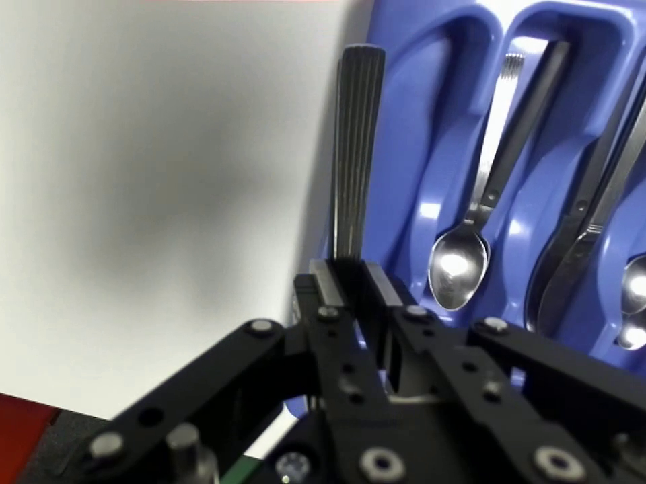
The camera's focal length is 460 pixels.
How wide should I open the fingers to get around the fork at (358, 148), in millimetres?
13 mm
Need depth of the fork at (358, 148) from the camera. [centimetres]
15.3 cm
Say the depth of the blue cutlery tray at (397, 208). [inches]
14.1 in
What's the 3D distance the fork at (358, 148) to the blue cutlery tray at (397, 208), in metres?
0.219 m
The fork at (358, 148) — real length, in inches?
2.8 in
